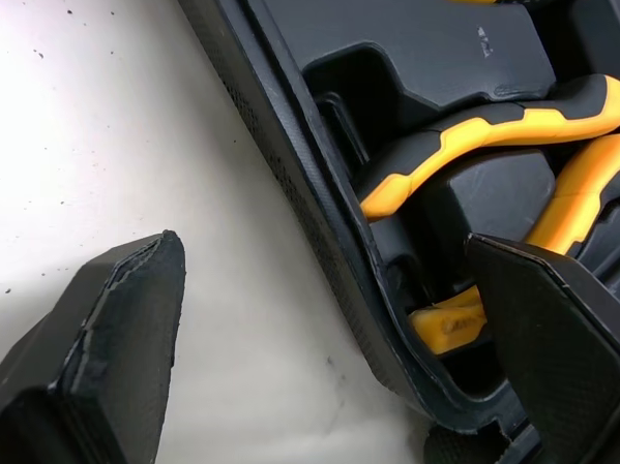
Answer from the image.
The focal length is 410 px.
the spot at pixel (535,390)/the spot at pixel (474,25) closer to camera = spot at pixel (535,390)
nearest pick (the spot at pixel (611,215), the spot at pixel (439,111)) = spot at pixel (439,111)
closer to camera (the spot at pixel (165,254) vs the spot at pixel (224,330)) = spot at pixel (165,254)
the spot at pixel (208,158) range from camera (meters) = 0.107
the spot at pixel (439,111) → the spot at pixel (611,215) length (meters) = 0.073
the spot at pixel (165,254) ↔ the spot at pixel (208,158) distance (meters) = 0.034
